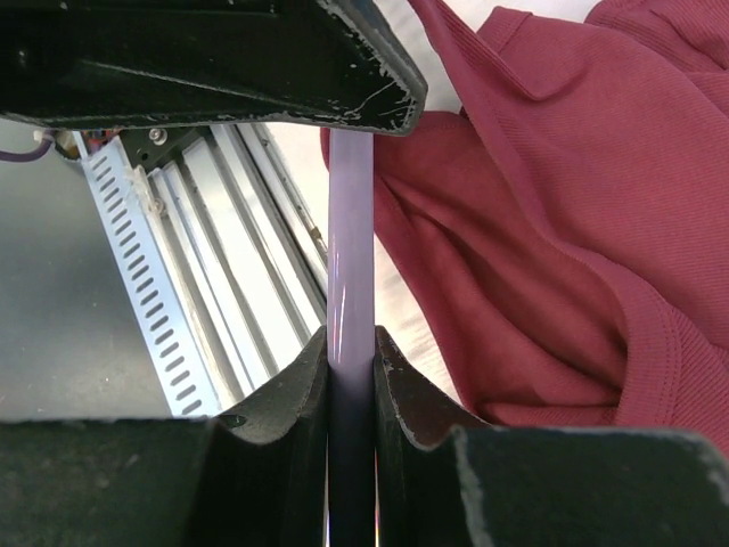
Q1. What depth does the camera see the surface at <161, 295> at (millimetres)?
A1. around 322 millimetres

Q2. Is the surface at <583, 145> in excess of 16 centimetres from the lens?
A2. yes

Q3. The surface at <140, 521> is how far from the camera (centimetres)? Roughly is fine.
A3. around 3 centimetres

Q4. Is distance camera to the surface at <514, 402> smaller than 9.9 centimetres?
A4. no

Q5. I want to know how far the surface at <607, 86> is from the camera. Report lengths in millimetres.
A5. around 216 millimetres

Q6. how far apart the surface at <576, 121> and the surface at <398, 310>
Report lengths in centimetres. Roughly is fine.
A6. around 14 centimetres

